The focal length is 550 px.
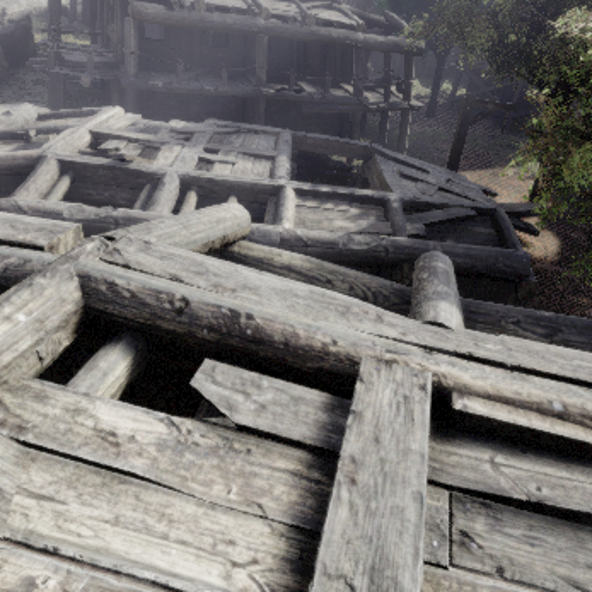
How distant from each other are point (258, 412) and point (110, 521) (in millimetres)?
819

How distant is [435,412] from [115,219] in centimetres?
739

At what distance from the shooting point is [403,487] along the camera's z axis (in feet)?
7.23

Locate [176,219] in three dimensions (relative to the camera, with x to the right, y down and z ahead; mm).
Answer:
(-941, -614, 4590)

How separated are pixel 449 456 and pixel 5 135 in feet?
43.7

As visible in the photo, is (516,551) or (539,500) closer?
(516,551)

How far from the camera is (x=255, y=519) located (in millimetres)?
2218

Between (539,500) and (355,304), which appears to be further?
(355,304)

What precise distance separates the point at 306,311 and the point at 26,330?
150 centimetres

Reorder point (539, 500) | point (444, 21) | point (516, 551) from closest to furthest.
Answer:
point (516, 551) → point (539, 500) → point (444, 21)

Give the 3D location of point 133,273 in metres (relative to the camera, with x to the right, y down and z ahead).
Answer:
(-0.95, -0.13, 3.40)

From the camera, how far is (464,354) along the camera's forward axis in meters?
3.09

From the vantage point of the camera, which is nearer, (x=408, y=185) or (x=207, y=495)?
(x=207, y=495)

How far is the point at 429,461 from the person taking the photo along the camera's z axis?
2.52m

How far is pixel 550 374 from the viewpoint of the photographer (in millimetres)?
3006

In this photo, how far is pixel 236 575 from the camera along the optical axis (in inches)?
78.6

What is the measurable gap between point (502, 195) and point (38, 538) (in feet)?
79.6

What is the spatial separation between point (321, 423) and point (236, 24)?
20260mm

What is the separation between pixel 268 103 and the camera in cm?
2397

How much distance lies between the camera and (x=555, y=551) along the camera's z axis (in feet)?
7.16

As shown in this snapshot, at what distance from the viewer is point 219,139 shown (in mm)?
14061

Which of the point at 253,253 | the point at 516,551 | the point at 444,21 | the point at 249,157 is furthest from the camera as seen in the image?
the point at 444,21

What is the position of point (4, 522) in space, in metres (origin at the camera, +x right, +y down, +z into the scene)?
(-1.08, 0.85, 2.12)
